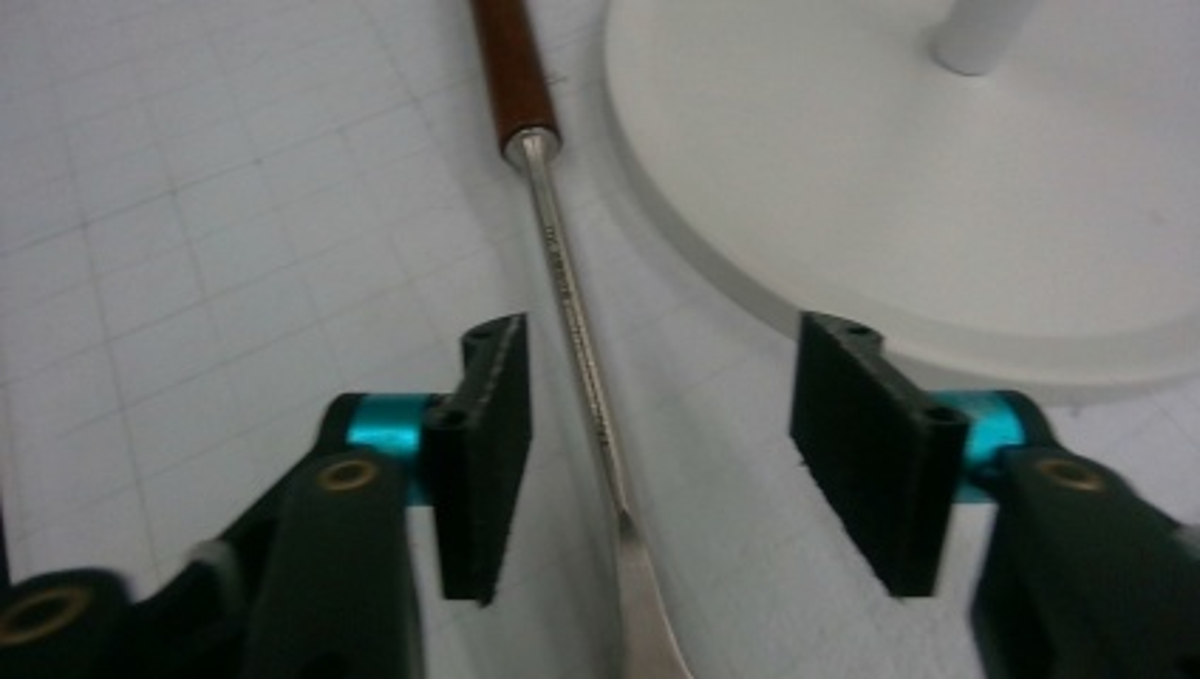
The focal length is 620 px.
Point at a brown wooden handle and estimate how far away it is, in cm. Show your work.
Location: (522, 108)
Edges: (488, 77), (540, 64)
Size in pixels = sqrt((540 - 488)^2 + (77 - 64)^2) = 54 px
Actual size: about 1.5 cm
Distance from the camera = focal length * actual size / size in pixels = 620 * 1.5 / 54 = 17.2 cm
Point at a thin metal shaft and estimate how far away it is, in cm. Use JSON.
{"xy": [638, 592], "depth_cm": 12.3}
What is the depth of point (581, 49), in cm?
19.2
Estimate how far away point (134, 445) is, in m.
0.137
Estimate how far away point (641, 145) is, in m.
0.161
